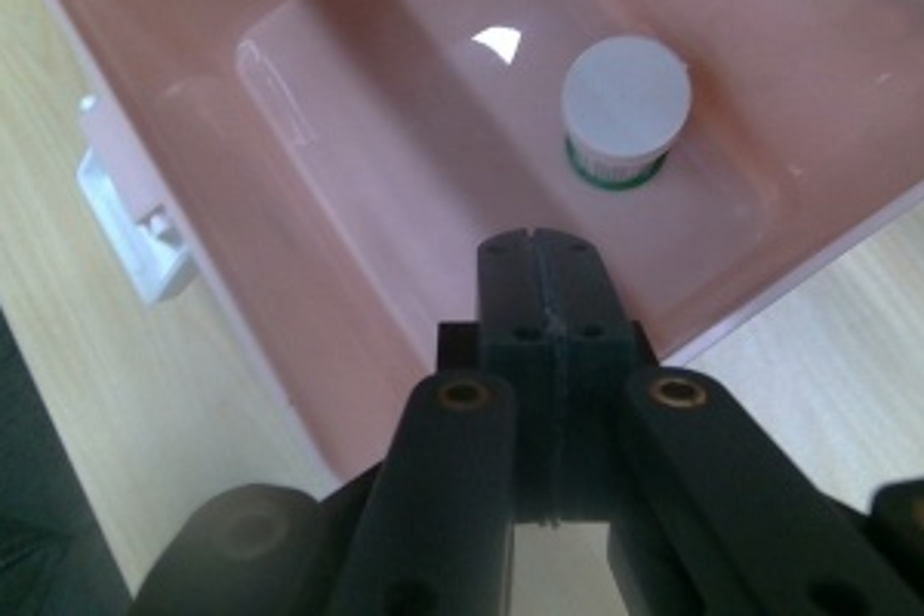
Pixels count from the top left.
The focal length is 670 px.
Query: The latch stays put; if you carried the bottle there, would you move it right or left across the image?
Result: left
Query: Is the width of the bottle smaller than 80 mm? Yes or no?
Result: Yes
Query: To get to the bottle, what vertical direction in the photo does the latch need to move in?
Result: up
